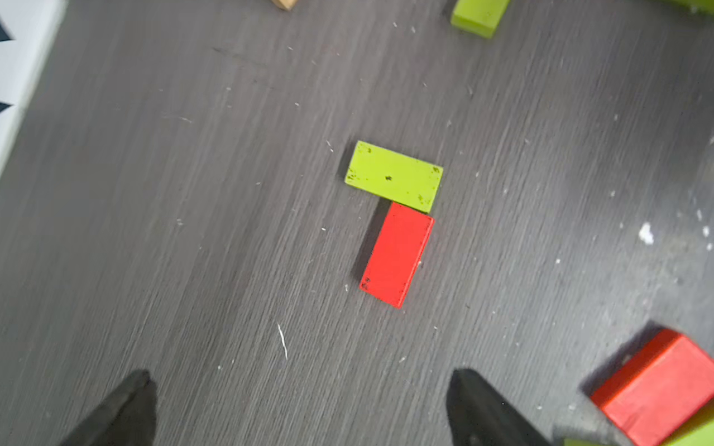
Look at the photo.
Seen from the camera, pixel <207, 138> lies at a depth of 292 mm.
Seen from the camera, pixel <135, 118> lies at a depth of 305 mm.
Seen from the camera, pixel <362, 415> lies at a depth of 274 mm.
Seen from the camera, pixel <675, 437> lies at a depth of 238 mm.
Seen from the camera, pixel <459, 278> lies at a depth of 266 mm.
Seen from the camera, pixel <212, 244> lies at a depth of 290 mm.
